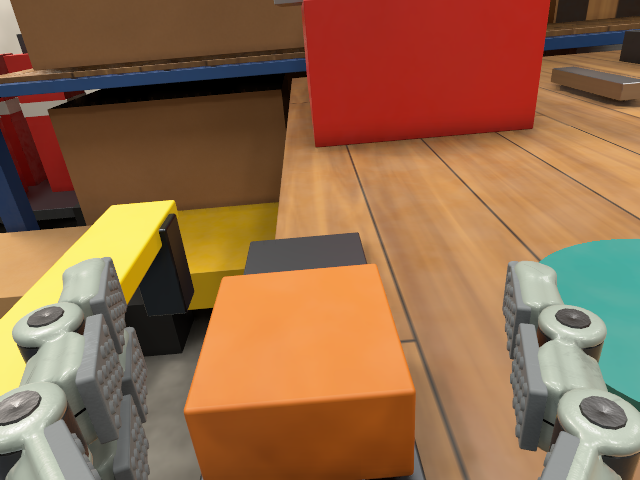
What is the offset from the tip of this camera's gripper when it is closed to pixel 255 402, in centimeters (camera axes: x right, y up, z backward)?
(-2.4, -4.3, -2.9)

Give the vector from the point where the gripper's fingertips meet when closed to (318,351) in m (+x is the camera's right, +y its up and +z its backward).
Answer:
(0.000, -0.029, -0.052)

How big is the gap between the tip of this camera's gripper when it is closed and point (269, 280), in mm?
111

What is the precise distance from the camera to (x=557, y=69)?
1.00 metres

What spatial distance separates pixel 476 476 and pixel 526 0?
661mm

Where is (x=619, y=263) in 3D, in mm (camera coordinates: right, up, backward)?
(216, -17, -326)

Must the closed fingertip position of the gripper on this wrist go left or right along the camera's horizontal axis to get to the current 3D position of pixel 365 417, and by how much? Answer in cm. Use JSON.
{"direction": "right", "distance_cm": 1.9}

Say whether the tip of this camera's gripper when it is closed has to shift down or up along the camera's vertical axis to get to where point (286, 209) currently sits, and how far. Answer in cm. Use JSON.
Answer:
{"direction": "up", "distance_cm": 5.4}

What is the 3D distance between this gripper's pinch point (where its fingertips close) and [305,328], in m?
0.07

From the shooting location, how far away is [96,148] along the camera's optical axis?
180.3cm

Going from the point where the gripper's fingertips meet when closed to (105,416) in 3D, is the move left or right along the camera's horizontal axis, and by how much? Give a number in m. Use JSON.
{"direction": "left", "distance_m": 0.043}

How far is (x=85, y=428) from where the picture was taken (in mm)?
94

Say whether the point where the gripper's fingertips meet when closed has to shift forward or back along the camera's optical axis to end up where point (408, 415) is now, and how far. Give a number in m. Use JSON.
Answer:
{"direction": "forward", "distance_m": 0.033}

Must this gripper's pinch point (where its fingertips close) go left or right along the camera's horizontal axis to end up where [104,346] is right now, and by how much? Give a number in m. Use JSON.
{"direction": "left", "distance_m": 0.046}

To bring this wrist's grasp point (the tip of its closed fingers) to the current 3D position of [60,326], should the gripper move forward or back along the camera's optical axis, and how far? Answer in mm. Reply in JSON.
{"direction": "back", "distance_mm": 41}

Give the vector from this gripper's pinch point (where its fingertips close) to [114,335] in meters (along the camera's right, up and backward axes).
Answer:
(-0.053, -0.006, 0.026)

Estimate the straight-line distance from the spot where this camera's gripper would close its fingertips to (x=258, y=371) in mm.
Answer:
61

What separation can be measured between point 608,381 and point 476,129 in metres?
0.56

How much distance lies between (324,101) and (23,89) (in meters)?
1.41

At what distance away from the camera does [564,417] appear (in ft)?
0.28
